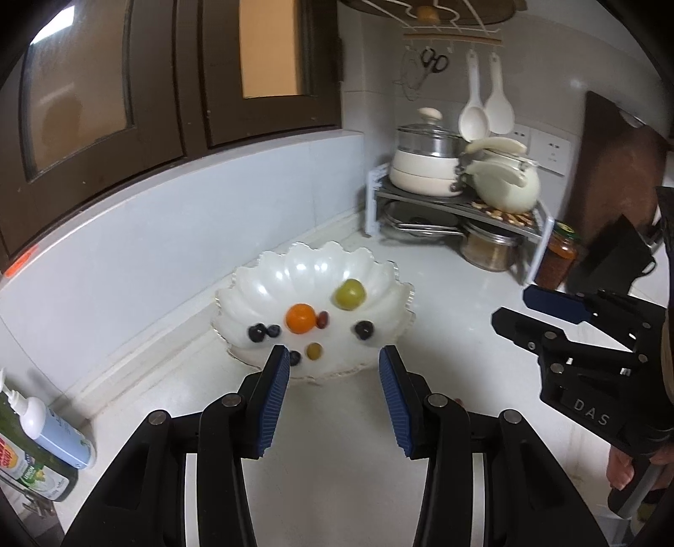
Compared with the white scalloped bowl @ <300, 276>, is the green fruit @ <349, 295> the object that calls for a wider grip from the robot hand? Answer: no
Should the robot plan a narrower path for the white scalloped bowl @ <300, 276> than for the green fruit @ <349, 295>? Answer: no
